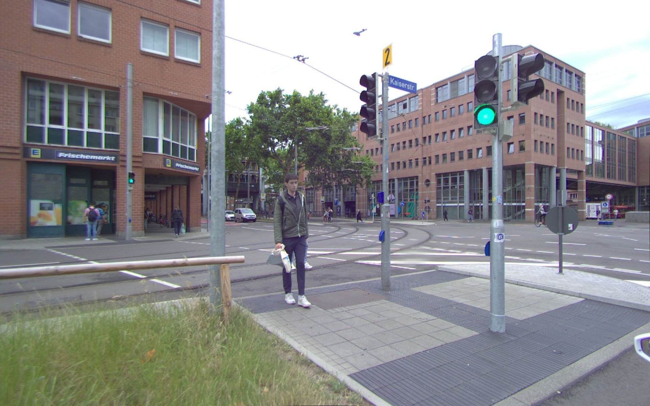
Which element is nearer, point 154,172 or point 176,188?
point 154,172

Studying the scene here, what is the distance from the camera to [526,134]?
39527 mm

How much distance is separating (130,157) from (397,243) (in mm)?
13988

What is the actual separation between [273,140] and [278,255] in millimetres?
40020

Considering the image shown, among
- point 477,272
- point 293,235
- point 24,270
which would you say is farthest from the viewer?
point 24,270

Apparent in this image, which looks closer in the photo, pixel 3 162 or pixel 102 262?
pixel 102 262

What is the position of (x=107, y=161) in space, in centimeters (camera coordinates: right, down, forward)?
(-1118, -214, 1696)

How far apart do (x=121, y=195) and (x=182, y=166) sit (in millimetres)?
4012

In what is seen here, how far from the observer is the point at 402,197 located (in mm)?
51700

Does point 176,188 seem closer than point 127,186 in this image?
No

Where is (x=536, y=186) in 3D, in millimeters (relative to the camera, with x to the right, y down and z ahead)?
(27199, -2372, 43474)

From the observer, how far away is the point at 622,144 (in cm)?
7136

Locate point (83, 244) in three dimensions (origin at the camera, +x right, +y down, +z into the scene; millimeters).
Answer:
(-10010, 1537, 13668)

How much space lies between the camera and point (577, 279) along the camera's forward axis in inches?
245

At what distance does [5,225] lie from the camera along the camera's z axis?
14750 mm

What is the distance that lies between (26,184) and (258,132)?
28.0 meters

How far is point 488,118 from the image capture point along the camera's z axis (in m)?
3.91

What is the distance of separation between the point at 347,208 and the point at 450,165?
28718 millimetres

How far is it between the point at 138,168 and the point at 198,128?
613 centimetres

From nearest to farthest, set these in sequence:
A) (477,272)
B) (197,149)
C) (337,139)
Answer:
(477,272), (197,149), (337,139)

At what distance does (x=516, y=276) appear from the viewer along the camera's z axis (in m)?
6.58

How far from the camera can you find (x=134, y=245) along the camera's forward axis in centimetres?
1360

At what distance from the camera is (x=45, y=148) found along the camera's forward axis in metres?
15.7
